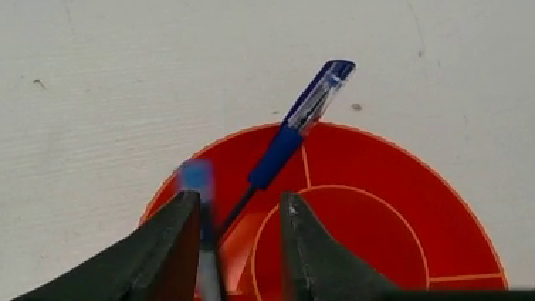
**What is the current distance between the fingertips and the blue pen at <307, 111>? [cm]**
I estimate 9.2 cm.

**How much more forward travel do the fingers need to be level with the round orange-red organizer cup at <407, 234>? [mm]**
Something like 20 mm.

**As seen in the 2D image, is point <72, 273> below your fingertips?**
Yes.

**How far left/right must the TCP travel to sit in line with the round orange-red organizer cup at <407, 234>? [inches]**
From here, 2.3 in right.

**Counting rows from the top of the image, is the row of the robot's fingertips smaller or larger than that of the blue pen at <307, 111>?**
The row number is larger for the robot's fingertips.

